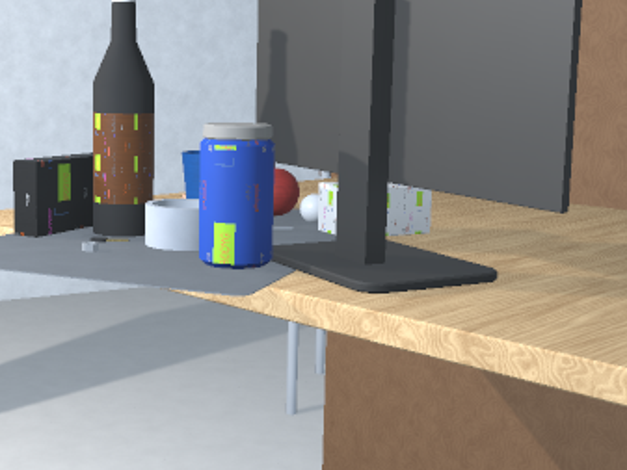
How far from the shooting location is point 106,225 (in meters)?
1.188

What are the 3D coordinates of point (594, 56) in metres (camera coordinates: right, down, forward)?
(0.443, -0.284, 1.599)

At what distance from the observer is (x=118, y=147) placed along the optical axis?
1.170 meters

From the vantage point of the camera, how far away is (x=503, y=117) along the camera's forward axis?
2.832ft

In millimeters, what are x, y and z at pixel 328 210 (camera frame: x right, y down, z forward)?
(19, -31, 1260)

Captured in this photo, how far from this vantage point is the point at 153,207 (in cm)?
111.4

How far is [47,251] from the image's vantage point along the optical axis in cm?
107.6

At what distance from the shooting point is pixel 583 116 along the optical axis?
162.1 cm

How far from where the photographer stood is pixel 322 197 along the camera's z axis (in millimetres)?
1270

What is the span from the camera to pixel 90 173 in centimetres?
124.6

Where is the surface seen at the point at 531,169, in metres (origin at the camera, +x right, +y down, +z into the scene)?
(0.181, -0.055, 0.839)

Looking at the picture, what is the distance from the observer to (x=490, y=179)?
2.893 ft

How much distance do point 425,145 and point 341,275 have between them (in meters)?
0.149
